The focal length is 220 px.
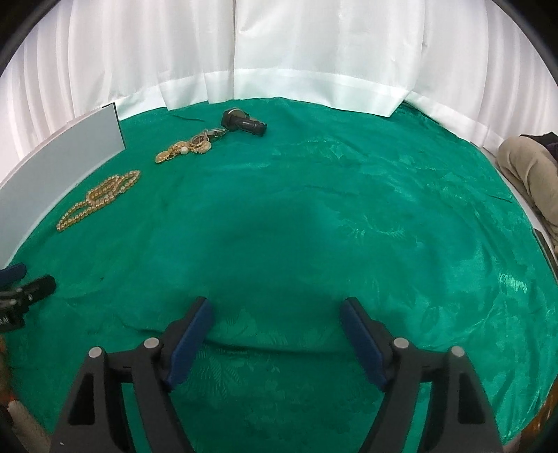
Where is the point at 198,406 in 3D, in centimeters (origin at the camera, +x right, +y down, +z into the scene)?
(-3.7, 8.1, 7.3)

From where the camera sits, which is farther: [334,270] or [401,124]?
[401,124]

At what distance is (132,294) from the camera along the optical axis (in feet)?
0.36

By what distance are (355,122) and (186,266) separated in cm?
37.2

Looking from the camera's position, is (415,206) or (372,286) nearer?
(372,286)

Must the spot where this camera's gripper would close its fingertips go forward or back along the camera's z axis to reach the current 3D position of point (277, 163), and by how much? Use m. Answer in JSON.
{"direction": "forward", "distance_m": 0.086}

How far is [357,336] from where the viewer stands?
0.276 ft

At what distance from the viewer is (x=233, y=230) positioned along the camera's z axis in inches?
5.88

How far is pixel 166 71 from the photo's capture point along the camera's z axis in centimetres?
37.0

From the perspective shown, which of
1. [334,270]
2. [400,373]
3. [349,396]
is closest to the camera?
[400,373]

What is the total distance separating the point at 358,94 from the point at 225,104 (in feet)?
1.02

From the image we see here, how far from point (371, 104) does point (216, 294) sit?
51.2cm

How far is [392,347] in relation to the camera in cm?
6.6

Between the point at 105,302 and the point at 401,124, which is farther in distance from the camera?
the point at 401,124

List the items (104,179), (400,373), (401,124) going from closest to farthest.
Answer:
(400,373)
(104,179)
(401,124)

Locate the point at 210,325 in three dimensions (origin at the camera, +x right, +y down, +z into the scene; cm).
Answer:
(-3.3, 4.4, 9.9)

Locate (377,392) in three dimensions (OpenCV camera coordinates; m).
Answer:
(0.052, 0.078, 0.077)

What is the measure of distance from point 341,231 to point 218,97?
48.3cm

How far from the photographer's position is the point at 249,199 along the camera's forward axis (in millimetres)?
172

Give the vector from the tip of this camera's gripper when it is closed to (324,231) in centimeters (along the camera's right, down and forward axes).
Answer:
(3.4, -4.2, 1.9)

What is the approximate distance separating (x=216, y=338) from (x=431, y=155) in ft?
1.26

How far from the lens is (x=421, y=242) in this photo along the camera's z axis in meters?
0.14

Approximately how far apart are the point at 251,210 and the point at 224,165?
84mm

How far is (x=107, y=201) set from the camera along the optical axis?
17.8 cm

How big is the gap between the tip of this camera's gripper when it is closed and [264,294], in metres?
0.02

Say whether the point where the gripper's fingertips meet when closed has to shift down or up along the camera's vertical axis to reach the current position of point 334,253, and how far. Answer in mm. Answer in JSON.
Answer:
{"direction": "up", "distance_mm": 27}

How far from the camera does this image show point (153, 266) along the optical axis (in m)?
0.13
